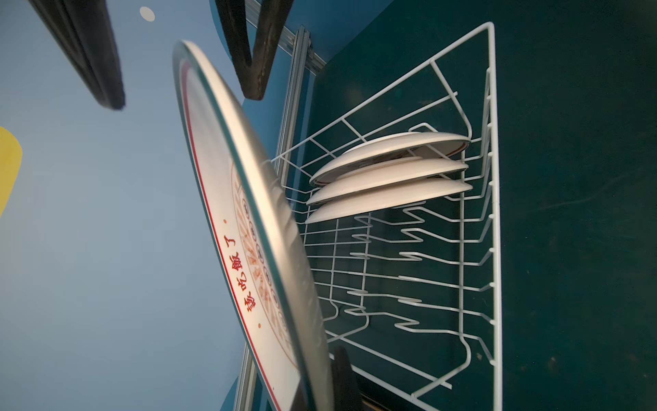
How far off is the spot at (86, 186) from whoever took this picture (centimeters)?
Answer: approx. 39.3cm
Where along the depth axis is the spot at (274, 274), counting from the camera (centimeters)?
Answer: approx. 6.4cm
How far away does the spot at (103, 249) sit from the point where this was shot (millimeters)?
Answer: approx. 401mm
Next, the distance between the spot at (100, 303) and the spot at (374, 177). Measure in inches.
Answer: approx. 19.5in
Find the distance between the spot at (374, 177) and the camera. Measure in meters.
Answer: approx. 0.209m
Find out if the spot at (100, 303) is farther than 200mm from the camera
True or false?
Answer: true
